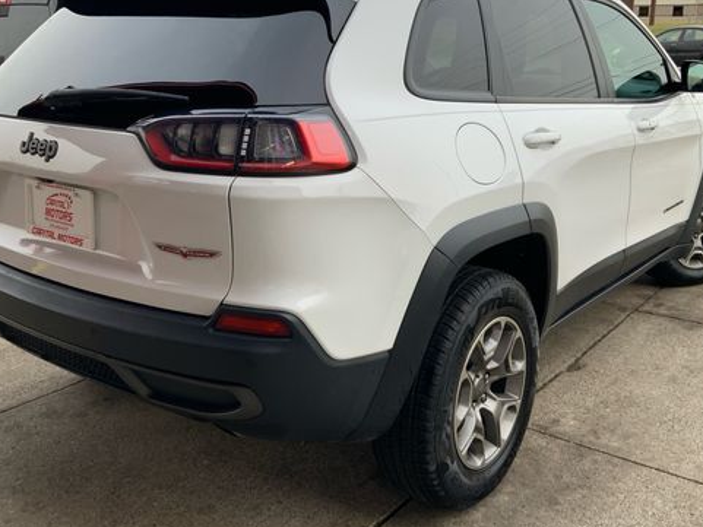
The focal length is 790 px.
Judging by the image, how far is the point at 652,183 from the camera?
3733 mm

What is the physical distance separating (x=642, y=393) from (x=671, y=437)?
0.39 metres

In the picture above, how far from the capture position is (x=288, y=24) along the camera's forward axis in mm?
2152

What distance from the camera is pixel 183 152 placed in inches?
78.7

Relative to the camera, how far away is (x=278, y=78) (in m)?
2.07

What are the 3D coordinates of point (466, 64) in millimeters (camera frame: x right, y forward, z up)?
(384, 2616, 661)

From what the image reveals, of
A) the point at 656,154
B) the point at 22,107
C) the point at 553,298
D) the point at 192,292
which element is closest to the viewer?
the point at 192,292

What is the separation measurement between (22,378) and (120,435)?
0.80 meters

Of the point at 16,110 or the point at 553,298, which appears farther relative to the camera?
the point at 553,298

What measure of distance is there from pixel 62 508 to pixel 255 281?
1272 mm

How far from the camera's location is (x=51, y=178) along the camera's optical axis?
2.27 metres

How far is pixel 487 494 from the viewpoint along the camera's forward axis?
2715mm

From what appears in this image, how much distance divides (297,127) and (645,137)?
2.18 m

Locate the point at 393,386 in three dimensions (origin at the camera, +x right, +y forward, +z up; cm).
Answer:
(12, 223, -34)

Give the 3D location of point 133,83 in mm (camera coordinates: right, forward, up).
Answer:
(-624, 2255, 515)

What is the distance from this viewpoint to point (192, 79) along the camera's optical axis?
7.07ft

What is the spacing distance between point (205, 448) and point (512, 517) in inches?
45.9

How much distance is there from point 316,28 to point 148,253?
29.9 inches

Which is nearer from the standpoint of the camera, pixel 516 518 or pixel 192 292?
pixel 192 292

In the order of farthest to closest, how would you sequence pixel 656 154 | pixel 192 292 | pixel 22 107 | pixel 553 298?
pixel 656 154 → pixel 553 298 → pixel 22 107 → pixel 192 292

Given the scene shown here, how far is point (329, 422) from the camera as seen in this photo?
2.13m

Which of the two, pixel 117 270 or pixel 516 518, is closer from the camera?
pixel 117 270

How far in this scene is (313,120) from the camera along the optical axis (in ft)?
6.59
